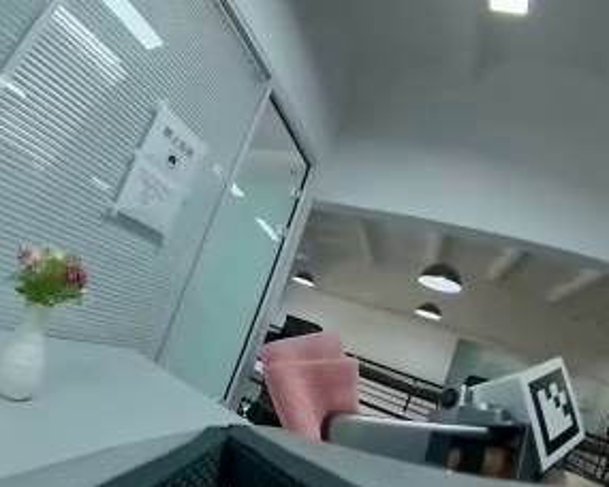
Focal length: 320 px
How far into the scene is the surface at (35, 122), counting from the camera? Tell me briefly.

Estimated at 74.1 cm.

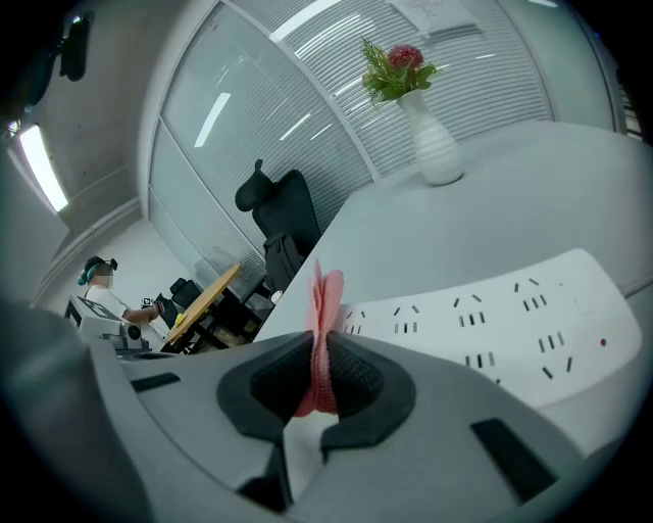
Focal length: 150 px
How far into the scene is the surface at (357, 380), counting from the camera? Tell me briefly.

Estimated at 6.4 cm.

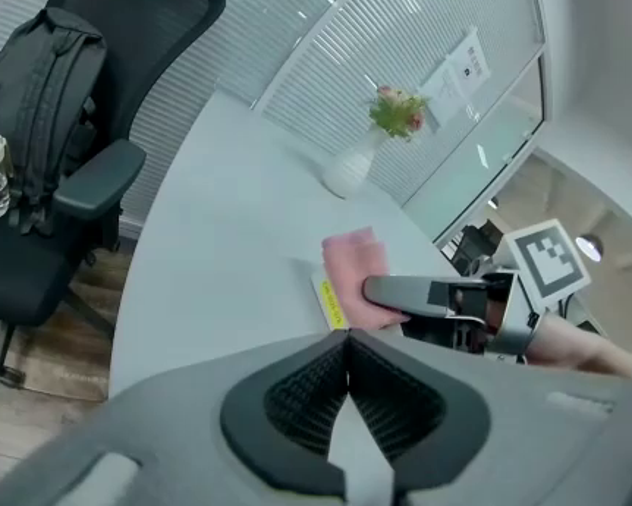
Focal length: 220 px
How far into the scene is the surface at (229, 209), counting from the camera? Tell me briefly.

Estimated at 25.3 cm.

